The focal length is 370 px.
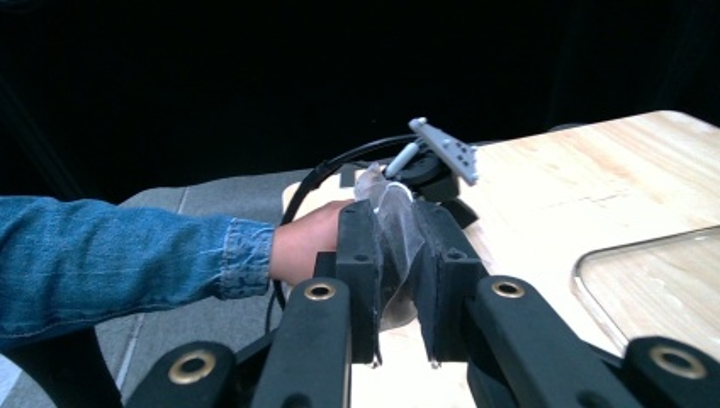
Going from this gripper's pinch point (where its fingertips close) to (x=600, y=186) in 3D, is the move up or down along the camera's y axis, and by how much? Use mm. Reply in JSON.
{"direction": "up", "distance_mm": 27}

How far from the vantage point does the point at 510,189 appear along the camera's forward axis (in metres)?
0.447

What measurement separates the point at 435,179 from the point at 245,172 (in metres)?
1.083

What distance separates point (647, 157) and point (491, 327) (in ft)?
1.771

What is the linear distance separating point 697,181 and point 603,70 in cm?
109.8

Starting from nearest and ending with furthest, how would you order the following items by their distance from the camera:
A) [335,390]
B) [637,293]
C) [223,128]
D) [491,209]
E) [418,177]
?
1. [335,390]
2. [418,177]
3. [637,293]
4. [491,209]
5. [223,128]

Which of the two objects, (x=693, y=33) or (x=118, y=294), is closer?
(x=118, y=294)

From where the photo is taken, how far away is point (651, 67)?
130.8cm

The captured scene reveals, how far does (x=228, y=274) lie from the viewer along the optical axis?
325mm

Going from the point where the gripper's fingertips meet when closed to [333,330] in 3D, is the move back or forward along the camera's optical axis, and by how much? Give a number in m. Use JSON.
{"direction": "back", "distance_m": 0.053}

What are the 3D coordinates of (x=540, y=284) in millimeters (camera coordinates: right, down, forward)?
(165, 74, 334)

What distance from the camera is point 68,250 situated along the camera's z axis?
29.2cm

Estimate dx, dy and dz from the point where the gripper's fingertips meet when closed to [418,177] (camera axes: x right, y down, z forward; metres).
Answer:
(0.038, -0.027, 0.180)

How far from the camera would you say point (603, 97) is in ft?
4.474

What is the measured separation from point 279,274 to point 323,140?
36.64 inches

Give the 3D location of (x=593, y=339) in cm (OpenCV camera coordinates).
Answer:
(18.4, 10.6, 28.8)

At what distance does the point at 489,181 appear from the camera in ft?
1.530

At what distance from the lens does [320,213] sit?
358 millimetres

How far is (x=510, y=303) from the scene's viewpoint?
0.066 meters

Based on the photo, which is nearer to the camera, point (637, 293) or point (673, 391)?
point (673, 391)

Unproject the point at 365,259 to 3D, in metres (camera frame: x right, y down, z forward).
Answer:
(0.001, 0.012, 0.078)

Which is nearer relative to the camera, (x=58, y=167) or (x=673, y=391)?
(x=673, y=391)

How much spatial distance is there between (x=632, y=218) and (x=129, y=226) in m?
0.490

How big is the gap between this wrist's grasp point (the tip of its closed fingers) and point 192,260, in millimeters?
263

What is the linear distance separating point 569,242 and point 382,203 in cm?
33.1

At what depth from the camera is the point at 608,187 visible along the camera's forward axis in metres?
0.430

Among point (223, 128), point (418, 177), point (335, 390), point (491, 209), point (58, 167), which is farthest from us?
point (223, 128)
